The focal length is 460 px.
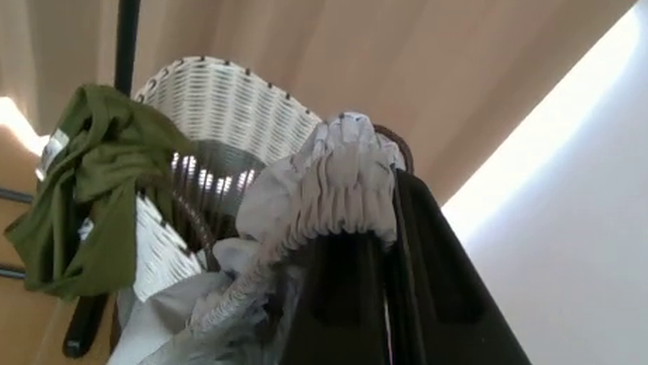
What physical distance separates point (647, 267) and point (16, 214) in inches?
41.85

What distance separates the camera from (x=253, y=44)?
0.935m

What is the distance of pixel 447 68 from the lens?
94.9cm

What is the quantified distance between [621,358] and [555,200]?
304 mm

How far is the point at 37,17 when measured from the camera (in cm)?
84.9

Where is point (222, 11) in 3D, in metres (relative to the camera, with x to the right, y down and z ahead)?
(-0.190, -0.321, 0.881)

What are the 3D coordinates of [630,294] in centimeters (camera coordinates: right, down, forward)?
(48.2, 17.6, 68.4)

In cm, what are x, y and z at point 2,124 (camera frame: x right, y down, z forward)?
(-63.0, -11.3, 91.9)

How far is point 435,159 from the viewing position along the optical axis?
3.725 ft

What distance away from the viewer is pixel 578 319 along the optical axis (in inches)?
29.76

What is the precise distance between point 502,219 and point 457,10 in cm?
44.4

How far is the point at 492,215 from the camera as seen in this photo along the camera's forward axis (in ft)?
3.319

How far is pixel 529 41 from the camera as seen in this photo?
0.873m

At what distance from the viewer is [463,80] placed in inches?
37.97

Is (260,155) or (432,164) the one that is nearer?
(260,155)

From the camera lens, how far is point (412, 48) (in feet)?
2.988

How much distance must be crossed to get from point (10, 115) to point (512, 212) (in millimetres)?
1045

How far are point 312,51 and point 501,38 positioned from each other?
0.373 m

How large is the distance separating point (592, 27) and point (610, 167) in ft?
0.858

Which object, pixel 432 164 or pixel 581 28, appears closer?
pixel 581 28
